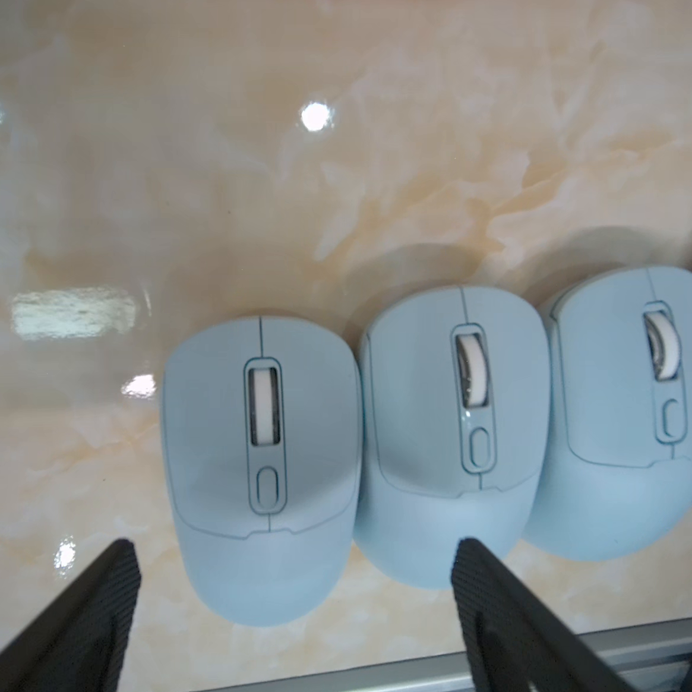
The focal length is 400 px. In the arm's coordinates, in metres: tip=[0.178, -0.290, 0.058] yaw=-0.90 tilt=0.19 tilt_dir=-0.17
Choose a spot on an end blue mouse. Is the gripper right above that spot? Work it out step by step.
End blue mouse: at (260, 465)
Spot straight below the gripper: (291, 514)
Error right in the picture ≈ -0.007 m
Error up in the picture ≈ 0.013 m
Picture right, in the arm's axes = (cos(yaw), sin(yaw)) = (cos(-0.90), sin(-0.90)) = (0.622, -0.783)
Picture up, in the arm's axes = (-sin(yaw), cos(yaw)) = (0.783, 0.622)
Move = error right × picture right + error up × picture up = -0.007 × (0.622, -0.783) + 0.013 × (0.783, 0.622) = (0.006, 0.014) m
Target = tip + move = (0.178, -0.290) + (0.006, 0.014) = (0.184, -0.276) m
Distance to move = √(0.006² + 0.014²) = 0.015 m
Lined up (within 0.02 m)? 0.015 < 0.02, so yes
